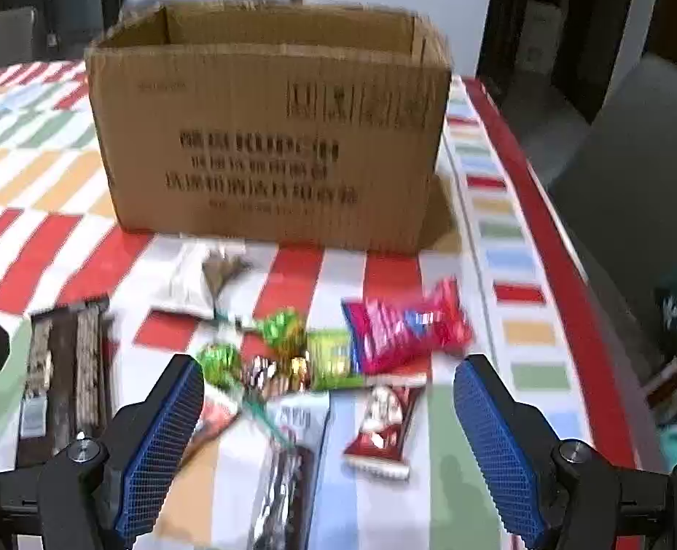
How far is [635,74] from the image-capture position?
599 mm

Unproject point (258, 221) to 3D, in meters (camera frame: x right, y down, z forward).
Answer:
(-0.057, -0.037, 0.314)

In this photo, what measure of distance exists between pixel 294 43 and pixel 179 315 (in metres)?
0.25

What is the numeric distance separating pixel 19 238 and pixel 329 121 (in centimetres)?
28.2

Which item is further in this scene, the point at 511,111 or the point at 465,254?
the point at 511,111

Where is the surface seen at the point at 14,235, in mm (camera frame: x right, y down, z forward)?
(-282, -29, 316)

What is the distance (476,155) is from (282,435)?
0.37m

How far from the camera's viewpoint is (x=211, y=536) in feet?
0.60

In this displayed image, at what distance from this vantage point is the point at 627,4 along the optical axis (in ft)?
6.37

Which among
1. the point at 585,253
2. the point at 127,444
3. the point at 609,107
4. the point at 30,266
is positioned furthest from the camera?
the point at 585,253

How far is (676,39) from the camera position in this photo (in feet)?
5.43

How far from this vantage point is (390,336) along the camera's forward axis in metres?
0.25

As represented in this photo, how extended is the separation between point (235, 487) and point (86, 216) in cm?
26.6

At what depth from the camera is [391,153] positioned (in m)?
0.27

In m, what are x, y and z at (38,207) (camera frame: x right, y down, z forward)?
(-0.277, -0.057, 0.346)

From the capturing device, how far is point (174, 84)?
0.24 meters

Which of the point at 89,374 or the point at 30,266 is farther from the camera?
the point at 30,266

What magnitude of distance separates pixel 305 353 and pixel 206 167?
13.6 cm

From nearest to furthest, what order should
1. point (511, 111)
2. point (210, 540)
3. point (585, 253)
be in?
point (210, 540)
point (585, 253)
point (511, 111)

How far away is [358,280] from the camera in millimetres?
313

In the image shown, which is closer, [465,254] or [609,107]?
[465,254]

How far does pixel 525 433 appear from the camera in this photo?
86 millimetres

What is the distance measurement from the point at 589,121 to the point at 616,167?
2.31 meters
